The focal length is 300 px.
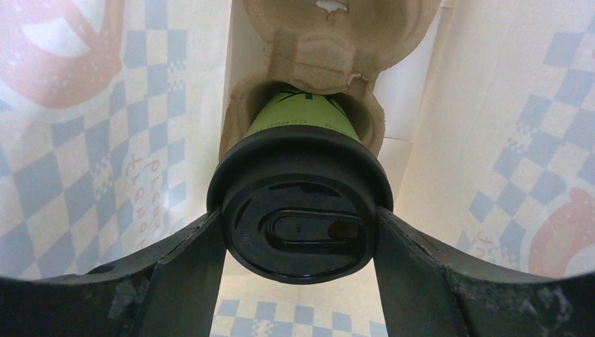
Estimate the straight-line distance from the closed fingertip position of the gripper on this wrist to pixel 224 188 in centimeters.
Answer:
3.7

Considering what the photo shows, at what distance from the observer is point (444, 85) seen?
223 millimetres

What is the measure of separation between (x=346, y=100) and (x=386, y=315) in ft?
0.413

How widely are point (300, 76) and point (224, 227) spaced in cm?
9.6

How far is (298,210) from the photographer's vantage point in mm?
134

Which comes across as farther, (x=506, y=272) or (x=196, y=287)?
(x=196, y=287)

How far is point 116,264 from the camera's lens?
8.0cm

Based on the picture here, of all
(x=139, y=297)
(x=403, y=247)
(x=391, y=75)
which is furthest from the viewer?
(x=391, y=75)

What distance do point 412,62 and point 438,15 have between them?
33mm

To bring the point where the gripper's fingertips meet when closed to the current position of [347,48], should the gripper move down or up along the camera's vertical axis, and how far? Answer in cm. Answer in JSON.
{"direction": "up", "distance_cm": 8.9}

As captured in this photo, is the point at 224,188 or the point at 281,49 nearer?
the point at 224,188

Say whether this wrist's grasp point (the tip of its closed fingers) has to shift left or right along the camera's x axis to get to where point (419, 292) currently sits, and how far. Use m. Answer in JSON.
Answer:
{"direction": "right", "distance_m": 0.035}

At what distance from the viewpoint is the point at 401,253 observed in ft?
0.333

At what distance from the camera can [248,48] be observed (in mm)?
213

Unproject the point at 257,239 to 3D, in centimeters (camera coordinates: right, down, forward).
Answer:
(-2.0, 3.2, 14.2)

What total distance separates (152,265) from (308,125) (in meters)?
0.084

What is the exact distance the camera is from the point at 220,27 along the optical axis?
0.652 feet

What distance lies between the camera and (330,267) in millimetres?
149

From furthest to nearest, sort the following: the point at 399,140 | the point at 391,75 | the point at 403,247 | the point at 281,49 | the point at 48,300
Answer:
the point at 399,140, the point at 391,75, the point at 281,49, the point at 403,247, the point at 48,300

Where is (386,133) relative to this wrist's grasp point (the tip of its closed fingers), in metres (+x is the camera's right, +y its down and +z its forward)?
(0.070, -0.049, 0.096)

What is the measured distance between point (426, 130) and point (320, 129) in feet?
0.462

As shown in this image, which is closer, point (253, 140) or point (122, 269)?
point (122, 269)

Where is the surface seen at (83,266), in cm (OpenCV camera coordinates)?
(-9.5, 4.1, 13.2)

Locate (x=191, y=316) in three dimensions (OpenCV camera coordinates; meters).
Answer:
(-0.035, 0.047, 0.098)

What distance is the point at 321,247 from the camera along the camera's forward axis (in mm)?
146

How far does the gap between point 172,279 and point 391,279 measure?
0.249ft

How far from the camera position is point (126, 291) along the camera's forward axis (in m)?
0.062
